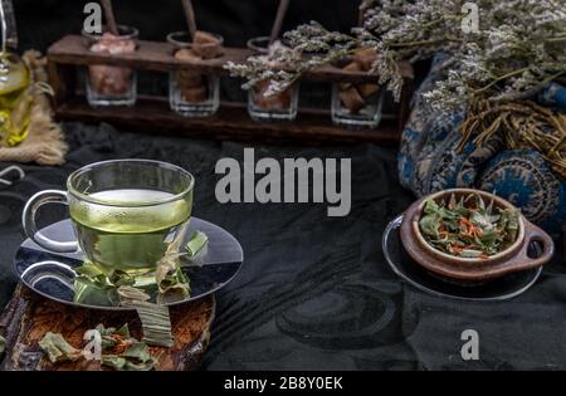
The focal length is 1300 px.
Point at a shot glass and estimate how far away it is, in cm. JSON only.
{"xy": [193, 82], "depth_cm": 116.4}
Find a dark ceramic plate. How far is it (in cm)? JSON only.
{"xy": [62, 265], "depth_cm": 88.3}
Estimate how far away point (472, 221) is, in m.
0.947
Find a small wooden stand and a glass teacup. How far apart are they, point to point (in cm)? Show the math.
Small wooden stand: pixel (227, 113), depth ~ 119.1 cm
Glass teacup: pixel (121, 213), depth ~ 85.6 cm
Gap in the image plane ~ 10.3 cm
Depth gap = 119.1 - 85.6 = 33.5 cm
Distance = sqrt(gap in the image plane**2 + depth gap**2) = sqrt(10.3**2 + 33.5**2) = 35.0 cm
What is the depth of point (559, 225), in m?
0.994
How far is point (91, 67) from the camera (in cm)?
117.3
